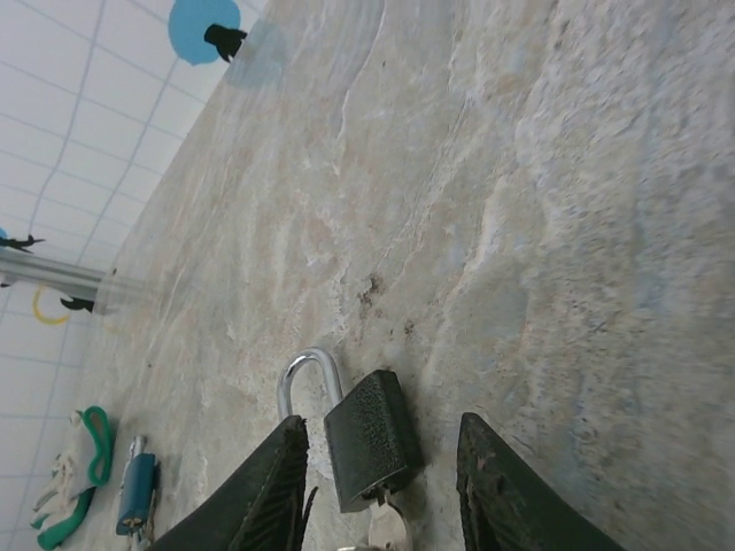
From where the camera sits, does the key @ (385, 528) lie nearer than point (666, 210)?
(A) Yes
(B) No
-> B
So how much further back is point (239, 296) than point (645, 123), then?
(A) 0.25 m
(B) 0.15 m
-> B
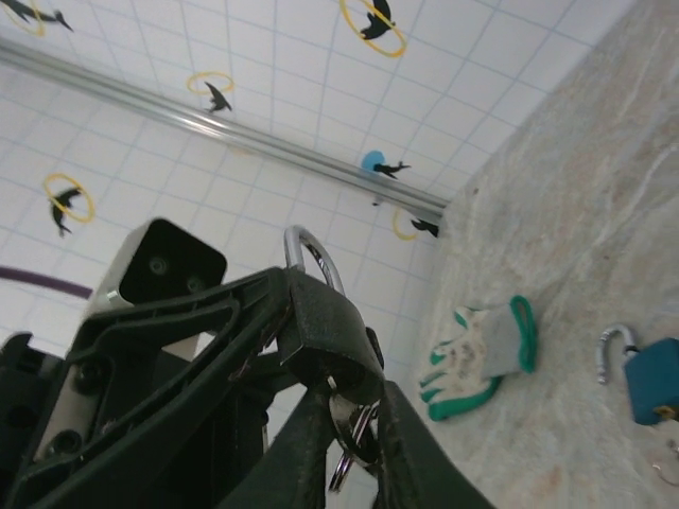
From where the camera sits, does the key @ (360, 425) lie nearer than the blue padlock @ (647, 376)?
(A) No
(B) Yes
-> B
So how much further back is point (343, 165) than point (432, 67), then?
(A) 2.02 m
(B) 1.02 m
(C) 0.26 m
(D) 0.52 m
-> C
